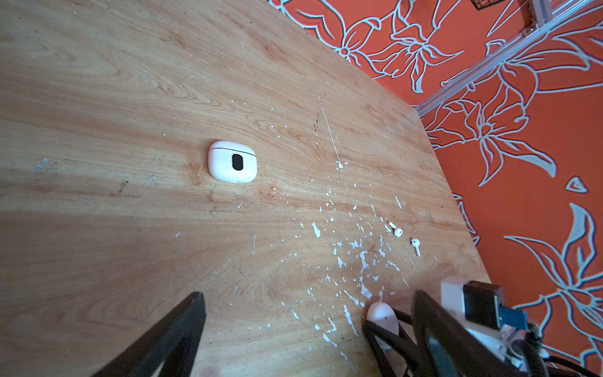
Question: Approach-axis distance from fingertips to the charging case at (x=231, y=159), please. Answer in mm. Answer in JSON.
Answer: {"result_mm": 158}

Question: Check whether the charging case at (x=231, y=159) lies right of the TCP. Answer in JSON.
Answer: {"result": false}

